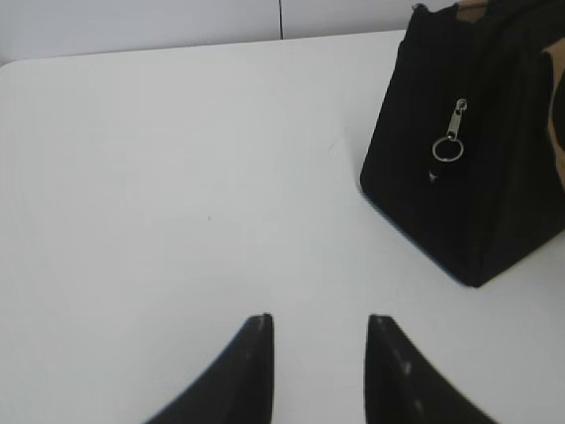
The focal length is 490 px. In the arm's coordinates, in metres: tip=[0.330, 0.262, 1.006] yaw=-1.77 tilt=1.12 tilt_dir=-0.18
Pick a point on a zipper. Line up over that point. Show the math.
Zipper: pixel (452, 131)
Spot straight below the gripper: below the picture
Error right in the picture ~ 0.104 m
Error up in the picture ~ 0.258 m
Picture right, in the arm's axes = (cos(yaw), sin(yaw)) = (cos(-1.77), sin(-1.77)) = (-0.198, -0.980)
Picture up, in the arm's axes = (-sin(yaw), cos(yaw)) = (0.980, -0.198)
Move = error right * picture right + error up * picture up = 0.104 * (-0.198, -0.980) + 0.258 * (0.980, -0.198) = (0.232, -0.153) m
New position = tip + move = (0.330, 0.262) + (0.232, -0.153) = (0.562, 0.109) m
Length of the move = sqrt(0.232**2 + (-0.153)**2) = 0.278 m
Already lined up (within 0.02 m)? 0.278 >= 0.02, so no
